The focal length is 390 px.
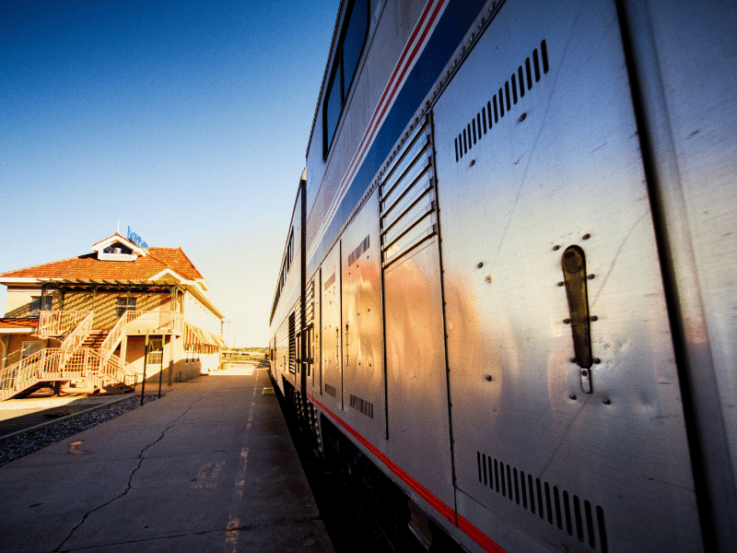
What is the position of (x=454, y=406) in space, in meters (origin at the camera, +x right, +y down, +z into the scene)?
(0.37, 0.55, 1.67)

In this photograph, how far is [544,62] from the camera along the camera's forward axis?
1.25 m

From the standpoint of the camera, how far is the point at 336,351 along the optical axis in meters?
3.86

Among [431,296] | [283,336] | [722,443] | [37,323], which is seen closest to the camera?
[722,443]

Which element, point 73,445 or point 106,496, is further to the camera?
point 73,445

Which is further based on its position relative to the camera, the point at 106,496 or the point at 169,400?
the point at 169,400

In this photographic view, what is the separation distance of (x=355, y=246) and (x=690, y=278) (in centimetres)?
265

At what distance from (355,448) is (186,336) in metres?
22.8

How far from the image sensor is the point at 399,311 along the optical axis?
2.27m

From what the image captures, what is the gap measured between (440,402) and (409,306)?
1.78 feet

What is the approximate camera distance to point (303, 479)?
5.04 m

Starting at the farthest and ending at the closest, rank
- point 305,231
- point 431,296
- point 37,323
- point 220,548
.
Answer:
point 37,323 → point 305,231 → point 220,548 → point 431,296

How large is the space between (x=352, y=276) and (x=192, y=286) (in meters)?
23.0

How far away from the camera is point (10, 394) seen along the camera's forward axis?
15.3 metres

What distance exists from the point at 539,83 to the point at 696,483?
1.17 metres

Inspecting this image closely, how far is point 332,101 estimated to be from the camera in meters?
4.61

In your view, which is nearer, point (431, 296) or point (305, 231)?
point (431, 296)

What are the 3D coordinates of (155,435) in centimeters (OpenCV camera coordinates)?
(-420, 315, 798)

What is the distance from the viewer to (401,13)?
2.34 metres

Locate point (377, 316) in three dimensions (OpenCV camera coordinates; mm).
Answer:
(64, 271, 2666)

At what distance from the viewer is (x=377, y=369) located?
8.61 feet

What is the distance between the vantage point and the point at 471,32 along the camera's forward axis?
167 cm

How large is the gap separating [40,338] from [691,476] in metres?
26.1
